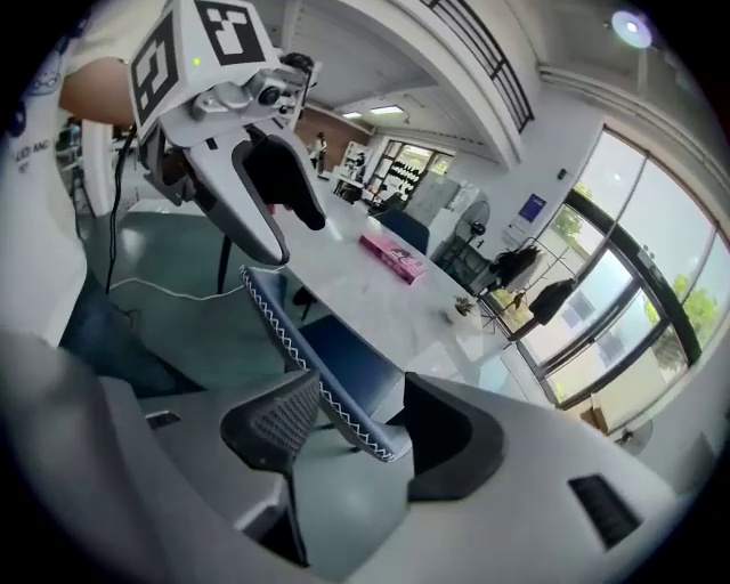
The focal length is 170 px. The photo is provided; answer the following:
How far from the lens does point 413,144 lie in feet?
14.51

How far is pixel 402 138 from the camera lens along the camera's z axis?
465.5 centimetres

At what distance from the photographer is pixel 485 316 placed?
2715 mm

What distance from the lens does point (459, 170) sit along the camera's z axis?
3.17 m

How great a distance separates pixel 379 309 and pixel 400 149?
679.2 cm

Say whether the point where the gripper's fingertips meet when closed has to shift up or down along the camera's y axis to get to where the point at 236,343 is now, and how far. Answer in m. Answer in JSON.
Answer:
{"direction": "down", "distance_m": 0.255}

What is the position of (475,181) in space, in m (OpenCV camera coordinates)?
(2.318, -2.272, 2.907)

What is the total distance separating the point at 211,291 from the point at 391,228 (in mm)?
1278

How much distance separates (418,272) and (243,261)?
1.40 metres

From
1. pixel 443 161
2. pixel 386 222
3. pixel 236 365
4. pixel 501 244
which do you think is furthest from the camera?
pixel 443 161

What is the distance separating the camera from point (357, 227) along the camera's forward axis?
2.370 ft

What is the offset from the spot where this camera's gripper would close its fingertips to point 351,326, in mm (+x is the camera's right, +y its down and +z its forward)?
(-16, 14, 207)

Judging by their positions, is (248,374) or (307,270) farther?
(248,374)

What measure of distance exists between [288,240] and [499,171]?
162.27 inches

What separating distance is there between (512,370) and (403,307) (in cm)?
277.1

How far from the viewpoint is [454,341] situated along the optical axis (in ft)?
1.42

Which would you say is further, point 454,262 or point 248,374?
point 454,262

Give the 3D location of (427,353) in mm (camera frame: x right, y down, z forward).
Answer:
(137, 137, 352)

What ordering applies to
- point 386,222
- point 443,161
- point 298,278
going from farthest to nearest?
point 443,161 > point 386,222 > point 298,278

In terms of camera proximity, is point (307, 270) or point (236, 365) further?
point (236, 365)

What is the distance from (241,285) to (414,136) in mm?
5980

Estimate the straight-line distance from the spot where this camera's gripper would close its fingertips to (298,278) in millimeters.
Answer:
284

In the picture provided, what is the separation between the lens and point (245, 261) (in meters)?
1.28

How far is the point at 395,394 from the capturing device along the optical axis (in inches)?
40.83

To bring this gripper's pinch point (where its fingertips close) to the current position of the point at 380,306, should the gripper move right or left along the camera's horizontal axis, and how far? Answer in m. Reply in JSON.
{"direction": "right", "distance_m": 0.044}

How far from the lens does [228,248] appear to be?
0.79 metres

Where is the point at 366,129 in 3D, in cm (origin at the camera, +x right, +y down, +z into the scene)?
(10.1, -650.3, 549.3)
